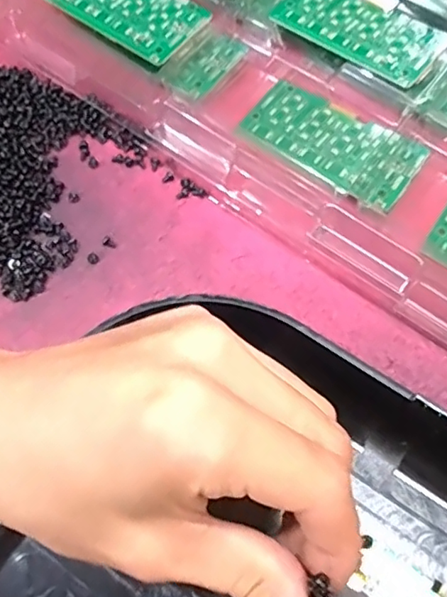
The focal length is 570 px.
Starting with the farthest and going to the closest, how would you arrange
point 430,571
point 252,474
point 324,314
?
point 324,314 > point 430,571 > point 252,474

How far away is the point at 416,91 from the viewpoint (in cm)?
30.2

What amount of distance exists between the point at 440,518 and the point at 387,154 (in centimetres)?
17.5

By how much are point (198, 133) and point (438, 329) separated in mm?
157

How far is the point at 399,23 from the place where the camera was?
0.317 m

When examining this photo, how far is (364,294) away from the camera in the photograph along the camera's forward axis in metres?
0.277

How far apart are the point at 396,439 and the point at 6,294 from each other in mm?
190

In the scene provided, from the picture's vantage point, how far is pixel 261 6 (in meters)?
0.328

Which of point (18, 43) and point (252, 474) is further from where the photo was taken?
point (18, 43)

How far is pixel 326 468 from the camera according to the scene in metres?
0.149

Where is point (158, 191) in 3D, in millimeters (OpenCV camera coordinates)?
(-34, -57, 299)

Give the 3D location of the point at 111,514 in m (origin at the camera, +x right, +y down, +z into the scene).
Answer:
(-0.029, 0.055, 0.150)

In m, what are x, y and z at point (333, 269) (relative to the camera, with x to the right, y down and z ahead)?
(0.054, -0.014, 0.281)

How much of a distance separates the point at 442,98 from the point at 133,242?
0.184 meters

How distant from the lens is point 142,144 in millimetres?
304

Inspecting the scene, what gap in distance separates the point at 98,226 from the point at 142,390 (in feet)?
0.550

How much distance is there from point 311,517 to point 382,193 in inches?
7.25

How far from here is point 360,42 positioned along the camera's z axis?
1.023 ft

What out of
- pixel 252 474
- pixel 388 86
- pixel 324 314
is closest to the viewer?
pixel 252 474

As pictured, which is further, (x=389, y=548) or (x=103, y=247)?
(x=103, y=247)

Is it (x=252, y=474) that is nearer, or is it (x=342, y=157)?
(x=252, y=474)

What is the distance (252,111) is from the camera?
1.028 feet

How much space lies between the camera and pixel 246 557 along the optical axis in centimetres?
16.2
